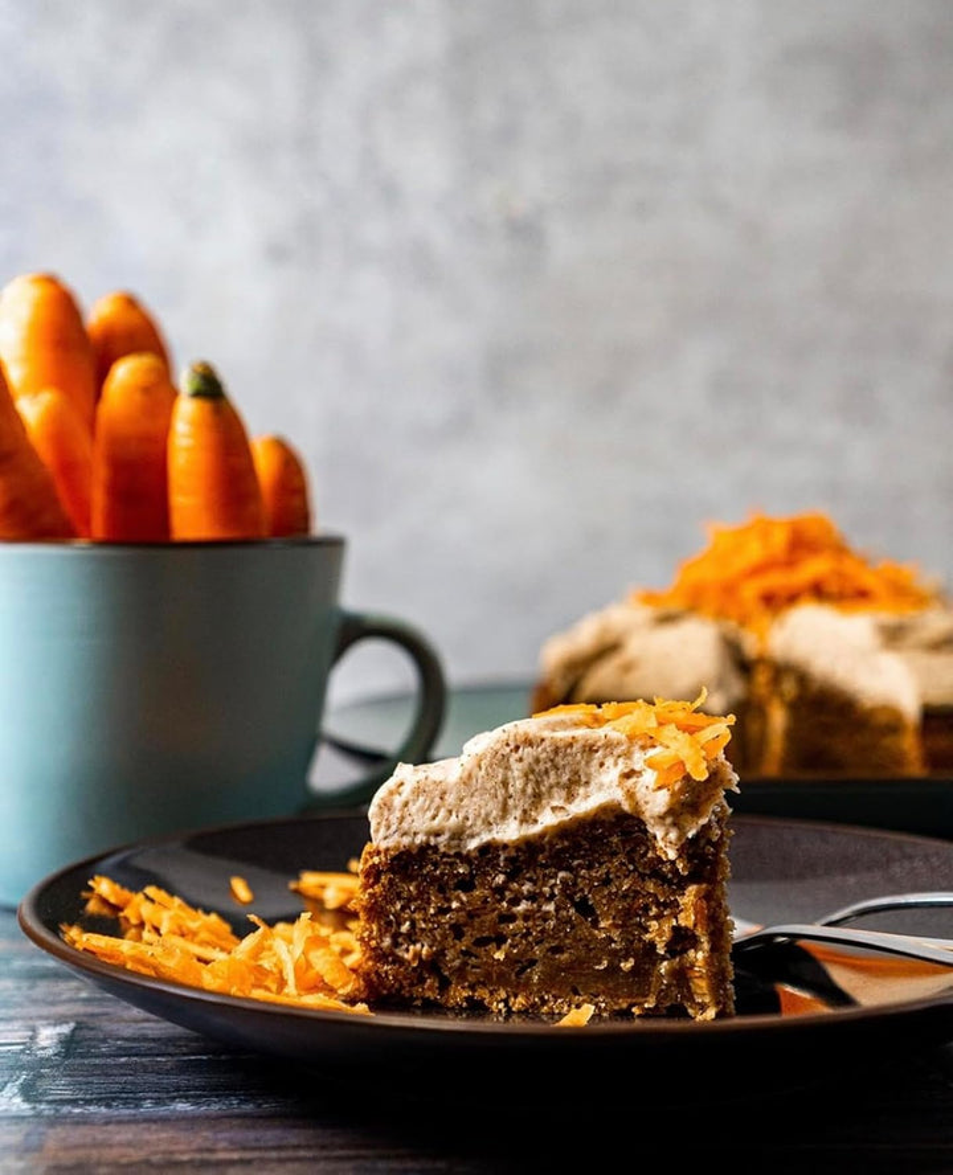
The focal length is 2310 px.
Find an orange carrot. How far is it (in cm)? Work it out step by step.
Location: (133, 451)
Endpoints: (126, 541), (139, 352)
Size in the image = √((139 - 126)² + (541 - 352)²) = 189 px
Real size ≈ 4.4 cm
Distance from the camera = focal length · real size / size in the image = 2310 · 4.4 / 189 = 53.8 cm
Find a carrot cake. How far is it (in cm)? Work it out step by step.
Location: (557, 868)
Endpoints: (356, 926), (727, 821)
Size in the image = √((727 - 356)² + (926 - 821)²) = 386 px
Real size ≈ 7.1 cm
Distance from the camera = focal length · real size / size in the image = 2310 · 7.1 / 386 = 42.5 cm
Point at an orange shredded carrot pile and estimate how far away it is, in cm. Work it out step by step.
Location: (221, 952)
Endpoints: (62, 925), (356, 978)
Size in the image = √((356 - 62)² + (978 - 925)²) = 299 px
Real size ≈ 5.5 cm
Distance from the camera = focal length · real size / size in the image = 2310 · 5.5 / 299 = 42.5 cm
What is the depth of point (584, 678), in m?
0.757
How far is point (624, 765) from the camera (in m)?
0.423
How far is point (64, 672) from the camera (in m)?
0.511
